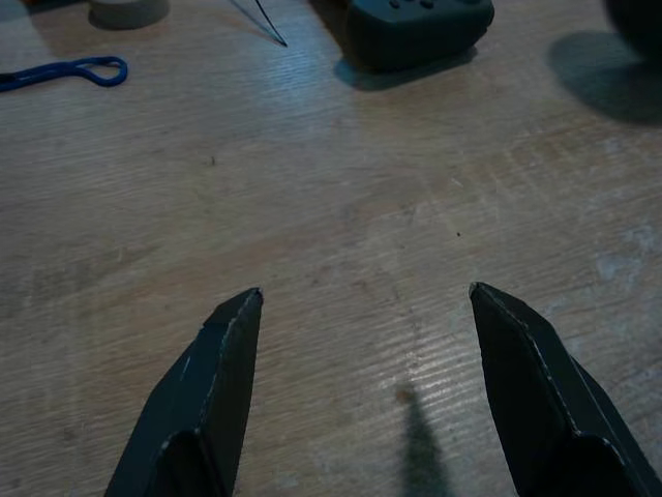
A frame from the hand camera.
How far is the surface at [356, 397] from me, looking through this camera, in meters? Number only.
0.142

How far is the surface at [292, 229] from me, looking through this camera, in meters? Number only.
0.182

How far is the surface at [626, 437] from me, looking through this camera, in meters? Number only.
0.063

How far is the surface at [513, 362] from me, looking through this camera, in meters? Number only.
0.083

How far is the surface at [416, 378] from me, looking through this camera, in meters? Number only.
0.147

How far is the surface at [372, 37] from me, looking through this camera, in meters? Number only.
0.233

